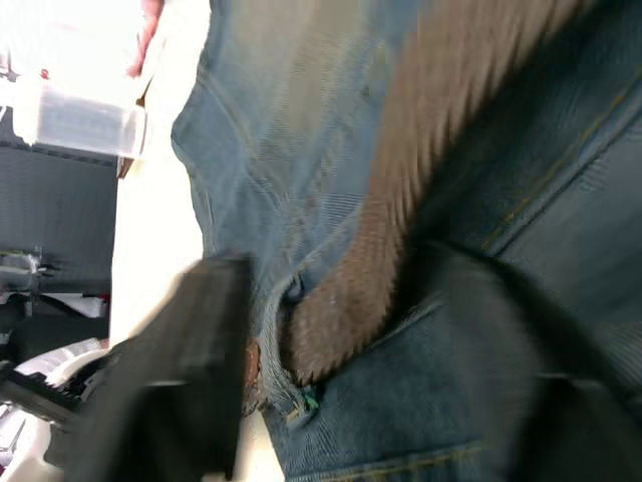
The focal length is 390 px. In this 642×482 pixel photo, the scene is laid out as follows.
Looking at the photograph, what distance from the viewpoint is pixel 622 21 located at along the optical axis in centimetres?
7.7

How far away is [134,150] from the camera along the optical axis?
1.775 ft

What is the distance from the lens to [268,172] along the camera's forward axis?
20.9 centimetres

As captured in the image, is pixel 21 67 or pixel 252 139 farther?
pixel 21 67

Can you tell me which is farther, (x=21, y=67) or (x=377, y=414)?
(x=21, y=67)

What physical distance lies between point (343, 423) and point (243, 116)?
195mm

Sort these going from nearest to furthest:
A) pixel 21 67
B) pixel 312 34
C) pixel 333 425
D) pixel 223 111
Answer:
1. pixel 333 425
2. pixel 312 34
3. pixel 223 111
4. pixel 21 67

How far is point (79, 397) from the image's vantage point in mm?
178

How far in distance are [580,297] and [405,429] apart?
58mm

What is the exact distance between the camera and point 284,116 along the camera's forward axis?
0.20 m

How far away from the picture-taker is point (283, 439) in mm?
144

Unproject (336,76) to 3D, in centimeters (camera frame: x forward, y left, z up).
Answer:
(16.7, -0.7, 6.8)

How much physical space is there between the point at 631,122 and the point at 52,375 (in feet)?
0.78

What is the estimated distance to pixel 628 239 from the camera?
73 mm

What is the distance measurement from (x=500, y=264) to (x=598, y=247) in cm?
2.0

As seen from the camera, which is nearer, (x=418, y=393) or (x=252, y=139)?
(x=418, y=393)

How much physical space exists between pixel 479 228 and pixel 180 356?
0.239ft

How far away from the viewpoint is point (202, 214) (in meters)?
0.30

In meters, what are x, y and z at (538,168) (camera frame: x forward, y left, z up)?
(0.087, -0.049, 0.015)

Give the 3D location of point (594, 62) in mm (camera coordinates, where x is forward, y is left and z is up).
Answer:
(81, -57, 36)

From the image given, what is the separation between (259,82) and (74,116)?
361 mm

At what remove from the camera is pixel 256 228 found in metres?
0.21

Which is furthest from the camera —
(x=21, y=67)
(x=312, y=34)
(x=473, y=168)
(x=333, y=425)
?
(x=21, y=67)
